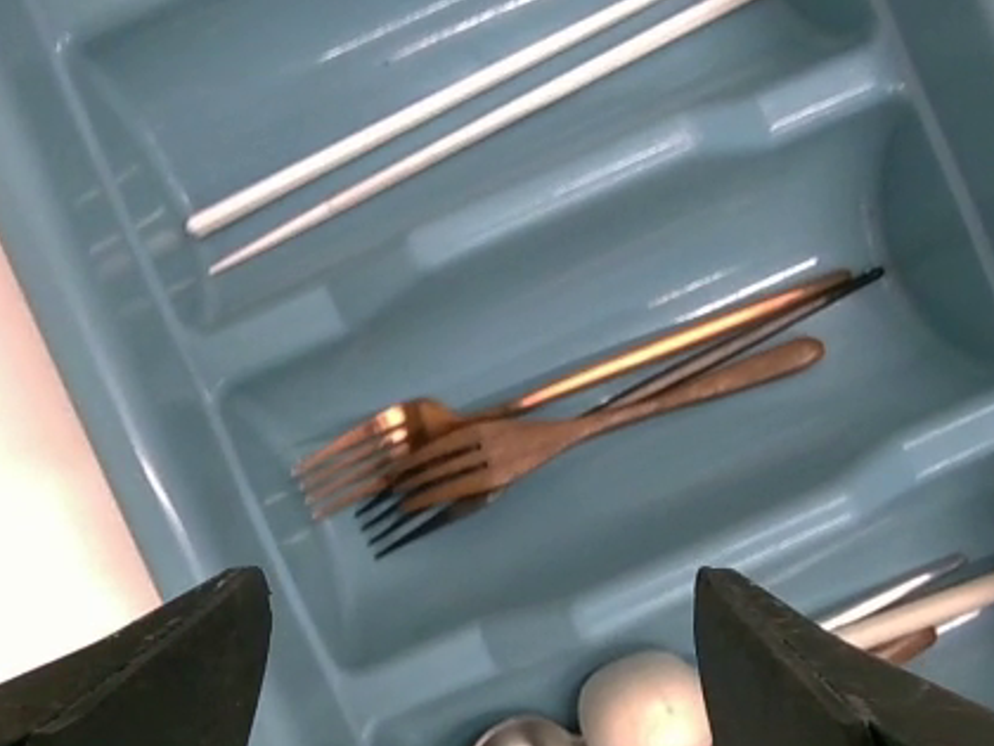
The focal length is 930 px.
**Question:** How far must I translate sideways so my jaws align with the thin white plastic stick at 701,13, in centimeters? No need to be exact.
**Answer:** right 8 centimeters

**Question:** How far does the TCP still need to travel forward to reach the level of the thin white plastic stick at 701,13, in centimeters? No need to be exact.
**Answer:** approx. 27 centimeters

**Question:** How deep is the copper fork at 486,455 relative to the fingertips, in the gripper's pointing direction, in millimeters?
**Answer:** approx. 133 millimeters

